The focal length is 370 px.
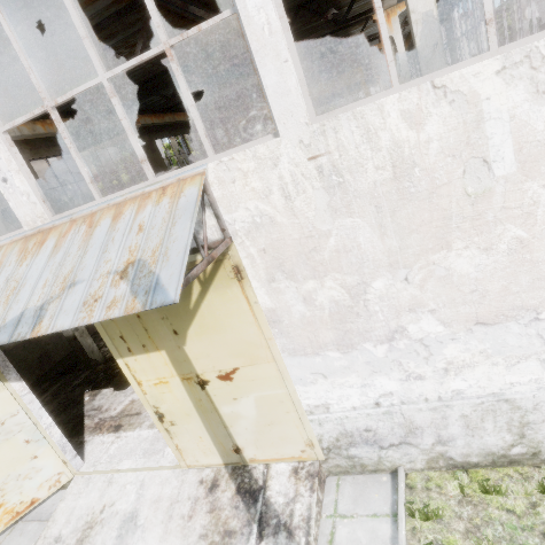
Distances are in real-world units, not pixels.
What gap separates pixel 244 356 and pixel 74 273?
8.33ft

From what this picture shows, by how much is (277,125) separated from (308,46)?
2435 cm

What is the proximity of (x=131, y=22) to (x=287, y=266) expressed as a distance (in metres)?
11.5

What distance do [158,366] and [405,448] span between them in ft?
13.5

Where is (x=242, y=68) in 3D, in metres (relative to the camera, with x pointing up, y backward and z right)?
(9.38, -17.06, -1.32)

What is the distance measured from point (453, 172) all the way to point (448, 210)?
1.34 feet

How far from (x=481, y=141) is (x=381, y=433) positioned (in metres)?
4.26

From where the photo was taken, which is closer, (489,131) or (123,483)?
(489,131)

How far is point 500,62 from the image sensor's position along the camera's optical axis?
3321 millimetres

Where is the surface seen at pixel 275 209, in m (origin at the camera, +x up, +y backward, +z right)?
(0.77, -4.48, 0.05)

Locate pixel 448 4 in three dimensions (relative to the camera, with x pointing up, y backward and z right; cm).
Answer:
(1232, -1653, 810)

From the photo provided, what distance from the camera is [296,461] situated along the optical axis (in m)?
6.23

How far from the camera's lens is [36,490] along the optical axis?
25.2ft

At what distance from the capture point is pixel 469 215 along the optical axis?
3926 millimetres

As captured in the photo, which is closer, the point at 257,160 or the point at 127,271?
the point at 127,271

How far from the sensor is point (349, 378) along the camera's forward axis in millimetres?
5244

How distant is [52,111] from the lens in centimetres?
488

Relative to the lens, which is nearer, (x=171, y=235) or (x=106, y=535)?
(x=171, y=235)

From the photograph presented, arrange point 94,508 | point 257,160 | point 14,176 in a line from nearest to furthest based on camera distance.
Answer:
point 257,160 < point 14,176 < point 94,508

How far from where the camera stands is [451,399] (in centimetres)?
496

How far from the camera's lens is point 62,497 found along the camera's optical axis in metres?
7.79

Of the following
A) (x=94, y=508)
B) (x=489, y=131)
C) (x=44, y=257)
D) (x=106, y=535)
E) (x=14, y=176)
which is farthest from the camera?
(x=94, y=508)

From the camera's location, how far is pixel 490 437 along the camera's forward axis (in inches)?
199
